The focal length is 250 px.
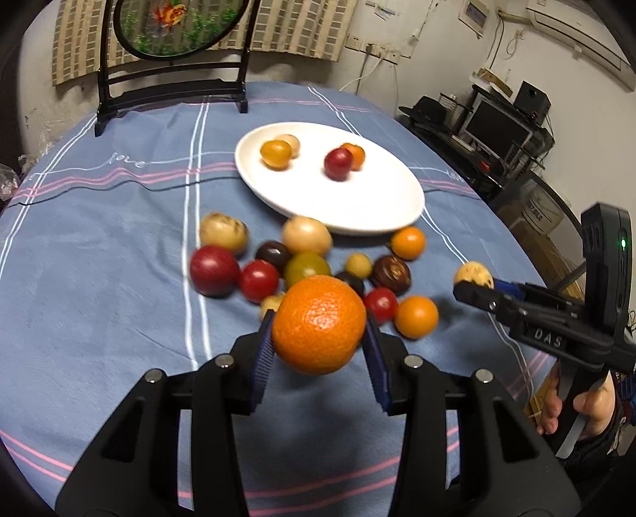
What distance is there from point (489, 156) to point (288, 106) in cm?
133.2

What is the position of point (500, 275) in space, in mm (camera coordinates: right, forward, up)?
(268, 285, -33)

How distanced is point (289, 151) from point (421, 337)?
261mm

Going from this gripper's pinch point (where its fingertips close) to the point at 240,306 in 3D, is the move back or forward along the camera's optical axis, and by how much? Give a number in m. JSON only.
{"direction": "forward", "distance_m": 0.050}

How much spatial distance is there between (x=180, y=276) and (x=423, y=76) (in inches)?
63.80

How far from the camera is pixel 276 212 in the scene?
0.260 meters

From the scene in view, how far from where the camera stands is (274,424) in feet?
0.421

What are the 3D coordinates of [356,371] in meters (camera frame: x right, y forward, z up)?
(0.029, 0.166, -0.089)

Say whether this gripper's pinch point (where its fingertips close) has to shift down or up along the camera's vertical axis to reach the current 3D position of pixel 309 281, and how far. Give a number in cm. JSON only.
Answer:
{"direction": "up", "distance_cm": 2.1}

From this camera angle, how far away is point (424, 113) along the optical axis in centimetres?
108.8

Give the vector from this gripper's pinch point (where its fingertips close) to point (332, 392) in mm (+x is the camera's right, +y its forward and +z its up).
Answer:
(11, 22, -64)

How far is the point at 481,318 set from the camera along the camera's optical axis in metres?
0.228

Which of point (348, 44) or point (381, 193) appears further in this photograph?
point (348, 44)

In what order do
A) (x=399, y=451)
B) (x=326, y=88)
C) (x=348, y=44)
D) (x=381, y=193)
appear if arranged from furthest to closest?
(x=348, y=44) > (x=326, y=88) > (x=381, y=193) > (x=399, y=451)

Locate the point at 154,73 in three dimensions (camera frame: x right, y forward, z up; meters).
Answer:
(-0.353, 0.330, 0.389)

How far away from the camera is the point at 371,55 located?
0.966 m

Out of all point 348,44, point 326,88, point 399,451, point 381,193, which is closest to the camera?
point 399,451

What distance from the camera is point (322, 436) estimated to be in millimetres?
128

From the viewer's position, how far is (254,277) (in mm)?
174

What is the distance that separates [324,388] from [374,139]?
0.460 metres

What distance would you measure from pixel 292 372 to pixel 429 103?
1.414 m

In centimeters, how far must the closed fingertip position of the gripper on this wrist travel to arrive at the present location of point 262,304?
7.1

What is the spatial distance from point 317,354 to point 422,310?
125mm

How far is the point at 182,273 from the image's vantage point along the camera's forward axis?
0.181 meters

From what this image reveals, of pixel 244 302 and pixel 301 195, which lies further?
pixel 301 195

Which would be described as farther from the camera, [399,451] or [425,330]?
[425,330]

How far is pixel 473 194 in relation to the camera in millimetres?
435
